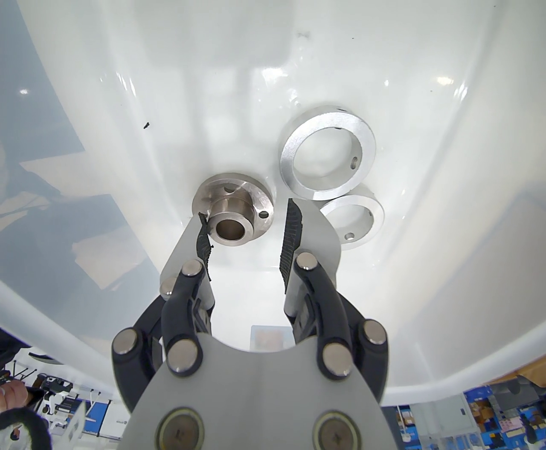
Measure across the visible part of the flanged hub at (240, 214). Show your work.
True size ≈ 4.9 cm
Edges: (211, 177), (258, 237)
Apparent size = √((258 − 211)² + (237 − 177)²) = 76 px
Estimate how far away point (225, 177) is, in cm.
12.3
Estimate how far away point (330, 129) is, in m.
0.111
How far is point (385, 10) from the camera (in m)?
0.078
